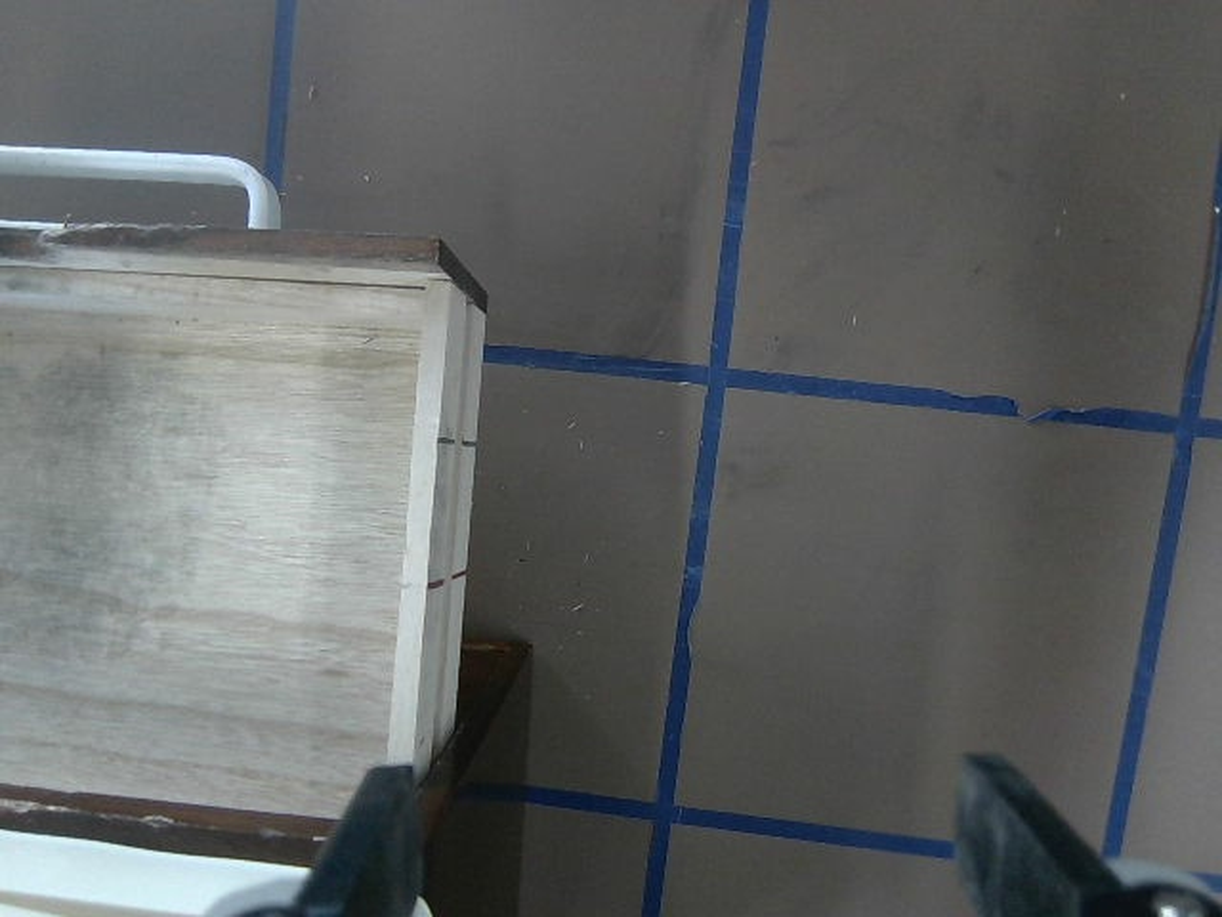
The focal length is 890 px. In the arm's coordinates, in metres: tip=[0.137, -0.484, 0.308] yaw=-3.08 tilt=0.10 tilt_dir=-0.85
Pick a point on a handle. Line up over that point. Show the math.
Handle: at (20, 161)
Where the gripper would land: (679, 554)
Error right in the image: about -0.247 m
Error up in the image: about 0.172 m
Image right, in the arm's axes = (cos(yaw), sin(yaw)) = (cos(-3.08), sin(-3.08)) = (-0.998, -0.062)
Image up, in the arm's axes = (-sin(yaw), cos(yaw)) = (0.062, -0.998)
Move = error right * image right + error up * image up = -0.247 * (-0.998, -0.062) + 0.172 * (0.062, -0.998) = (0.257, -0.156) m
Goal = tip + move = (0.137, -0.484) + (0.257, -0.156) = (0.394, -0.640) m
Distance to move = sqrt(0.257^2 + (-0.156)^2) = 0.301 m
Lined up before moving (within 0.02 m)? 0.301 >= 0.02, so no
